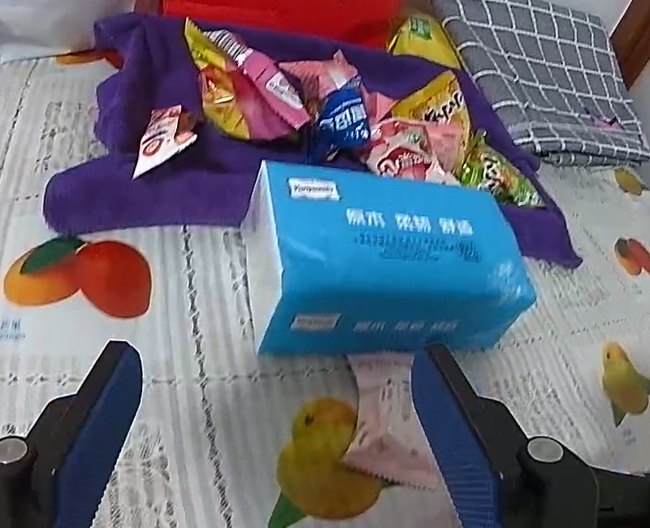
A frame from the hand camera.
**Question:** Tell me: the spot at column 266, row 140 or the spot at column 132, row 508, which is nearer the camera? Tell me briefly.
**Answer:** The spot at column 132, row 508, I think.

**Question:** Need depth of the spot at column 188, row 424 from the camera. Tell me briefly.
**Answer:** It's about 0.218 m away.

**Question:** What is the range offset of the spot at column 416, row 205 behind the spot at column 361, row 477? Tell me briefly.
**Answer:** 0.048 m behind.

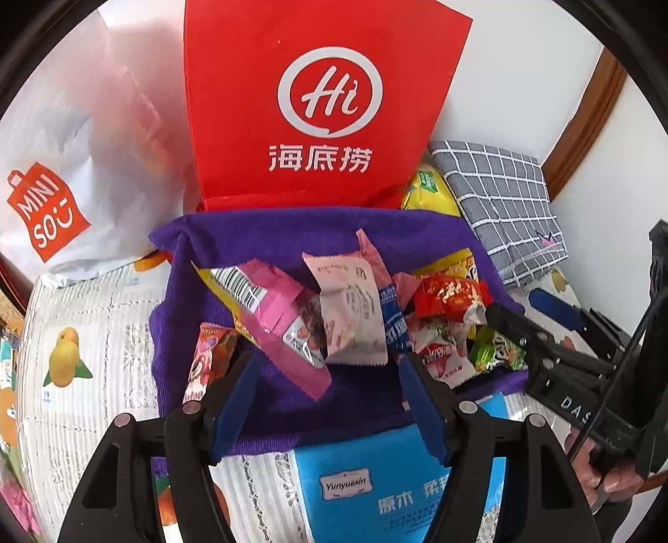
**Question:** Tell me: the spot at column 528, row 213 or the spot at column 316, row 84, which is nearer the camera? Tell me briefly.
**Answer:** The spot at column 316, row 84, I think.

**Question:** Need depth of the spot at column 130, row 383 from the camera. Tell me briefly.
**Answer:** It's about 0.155 m away.

**Question:** What is the range offset of the spot at column 313, row 139 behind the spot at column 293, row 302? Tell me briefly.
**Answer:** 0.044 m behind.

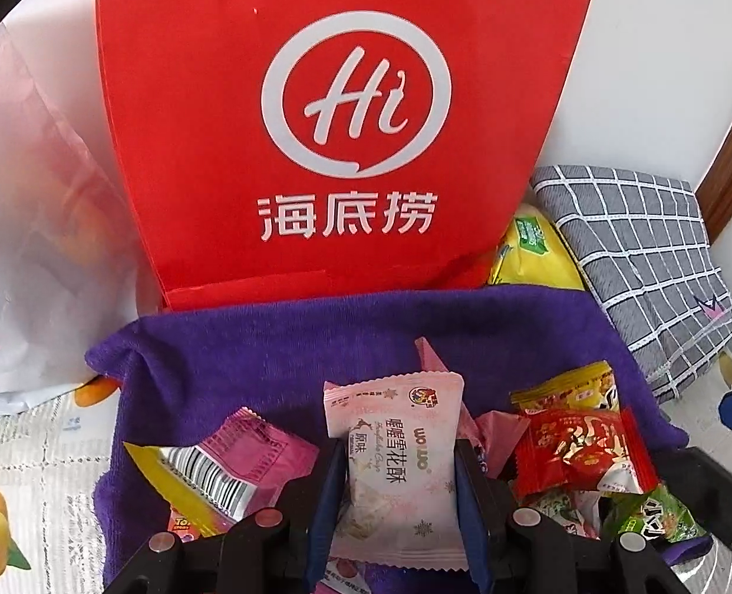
**Question:** Tell me: the spot at column 296, row 555 or the spot at column 397, row 181, which is nearer the camera? Tell me briefly.
**Answer:** The spot at column 296, row 555, I think.

**Question:** Need depth of the spot at column 570, row 202 from the camera. Tell me briefly.
**Answer:** It's about 0.272 m away.

**Question:** What is the range offset of the spot at column 634, row 100 behind the spot at column 501, row 383? Tell me briefly.
**Answer:** 0.044 m behind.

